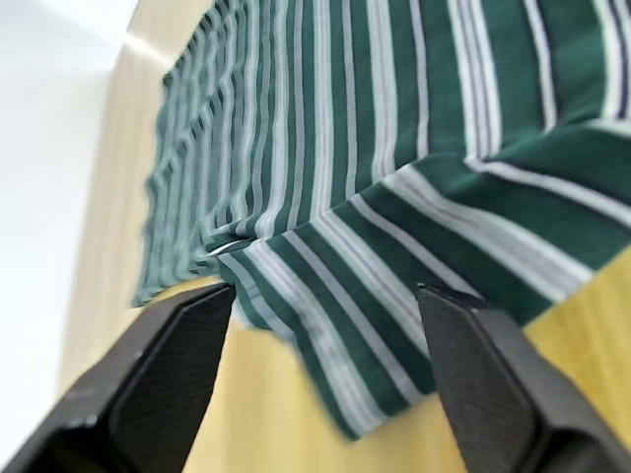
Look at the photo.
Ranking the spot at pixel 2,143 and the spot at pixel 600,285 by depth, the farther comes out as the spot at pixel 2,143.
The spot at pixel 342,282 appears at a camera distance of 13 cm.
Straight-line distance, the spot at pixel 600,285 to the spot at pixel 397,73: 11 cm.
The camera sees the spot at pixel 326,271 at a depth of 14 cm.
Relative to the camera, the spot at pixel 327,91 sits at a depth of 17 cm.
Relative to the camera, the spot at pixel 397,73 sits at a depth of 14 cm.
